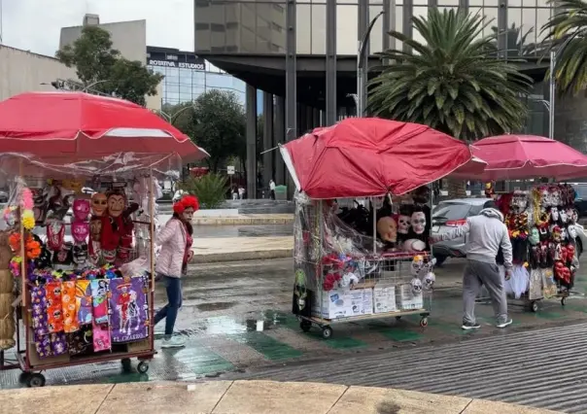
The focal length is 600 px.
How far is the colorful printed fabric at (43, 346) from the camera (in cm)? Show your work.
Endpoints: (42, 334), (42, 357)
True size ≈ 21.3 cm
Size in the image = 357 - 334 = 23 px
Depth = focal length · true size / size in the image = 600 · 21.3 / 23 = 555.7 cm
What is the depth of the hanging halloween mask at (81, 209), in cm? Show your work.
Endpoints: (81, 198), (81, 221)
True size ≈ 22.6 cm
Size in the image = 221 - 198 = 23 px
Depth = focal length · true size / size in the image = 600 · 22.6 / 23 = 589.6 cm
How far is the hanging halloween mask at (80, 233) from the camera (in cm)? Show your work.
Endpoints: (80, 221), (80, 244)
True size ≈ 23.4 cm
Size in the image = 244 - 221 = 23 px
Depth = focal length · true size / size in the image = 600 · 23.4 / 23 = 610.4 cm
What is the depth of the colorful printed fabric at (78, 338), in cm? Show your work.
Endpoints: (82, 325), (82, 354)
True size ≈ 28.4 cm
Size in the image = 354 - 325 = 29 px
Depth = focal length · true size / size in the image = 600 · 28.4 / 29 = 587.6 cm
